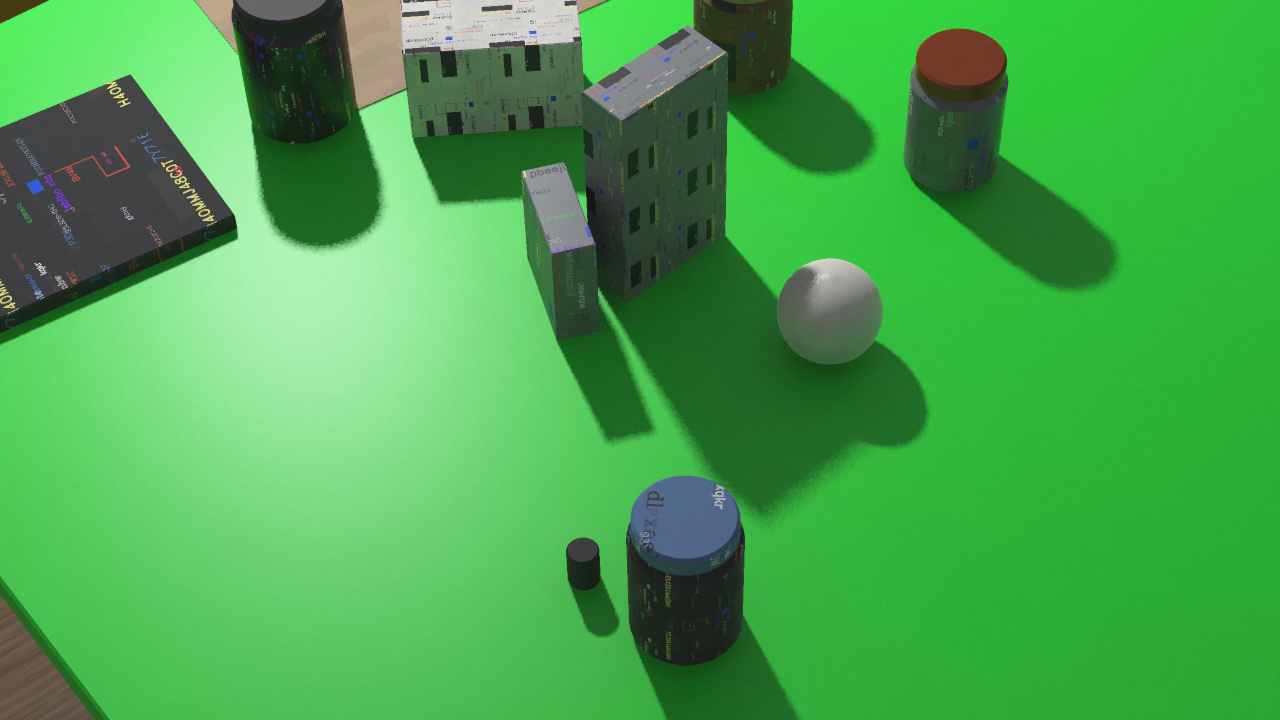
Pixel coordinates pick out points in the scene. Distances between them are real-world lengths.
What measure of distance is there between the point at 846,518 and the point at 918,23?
1.480 feet

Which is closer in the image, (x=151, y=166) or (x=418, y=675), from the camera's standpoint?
(x=418, y=675)

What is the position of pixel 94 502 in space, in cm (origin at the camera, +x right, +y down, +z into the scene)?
(-33.2, 8.7, 148.4)

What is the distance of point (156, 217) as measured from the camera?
1623mm

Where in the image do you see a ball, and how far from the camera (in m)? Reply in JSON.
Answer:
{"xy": [829, 311], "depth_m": 1.498}

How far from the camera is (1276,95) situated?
1.70 metres

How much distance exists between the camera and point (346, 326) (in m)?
1.57

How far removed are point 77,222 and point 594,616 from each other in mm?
467

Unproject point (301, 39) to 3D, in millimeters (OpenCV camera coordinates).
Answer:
(-224, -212, 1610)

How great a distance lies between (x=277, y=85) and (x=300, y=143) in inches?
2.14

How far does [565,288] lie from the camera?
152.7 centimetres

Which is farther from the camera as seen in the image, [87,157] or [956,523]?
[87,157]

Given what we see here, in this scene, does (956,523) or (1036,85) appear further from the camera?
(1036,85)

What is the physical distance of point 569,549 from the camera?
55.93 inches

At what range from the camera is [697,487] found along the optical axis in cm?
135.4

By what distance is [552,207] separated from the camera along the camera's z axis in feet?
5.01

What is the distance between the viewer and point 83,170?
5.423ft

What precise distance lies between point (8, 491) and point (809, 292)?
50.6 centimetres
